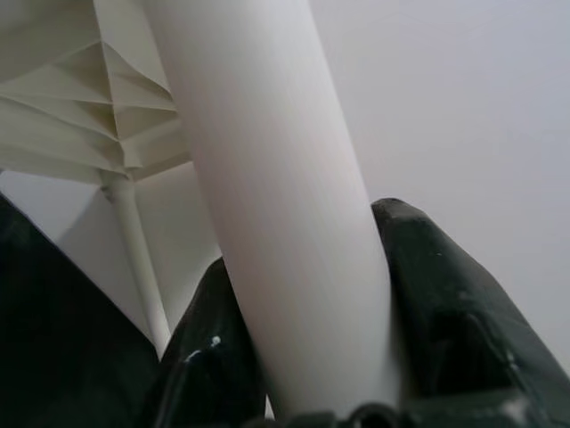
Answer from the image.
Q: Estimate the distance from the camera to the white leg located at (266,178).
A: Around 60 millimetres.
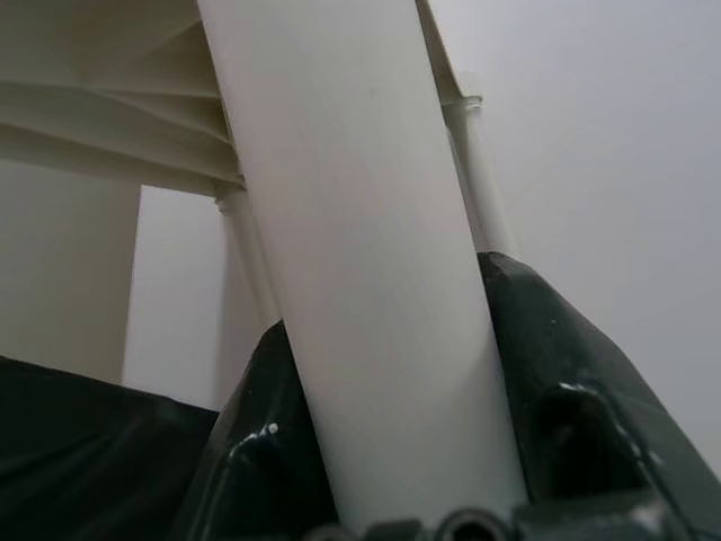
Q: Estimate the distance from the camera to the white leg located at (348,227).
A: Around 63 millimetres.
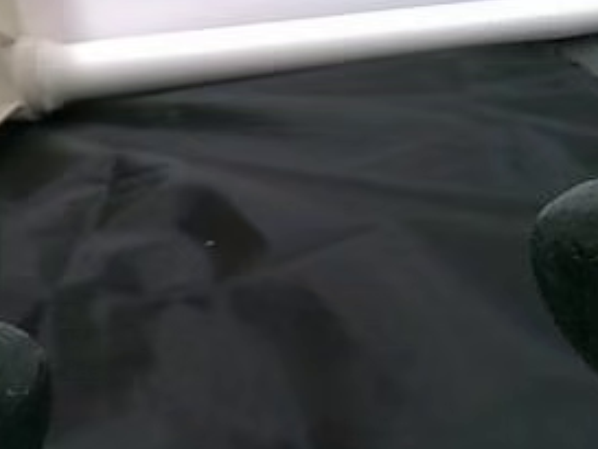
Q: Estimate the distance from the camera to pixel (412,307).
A: Around 274 millimetres.
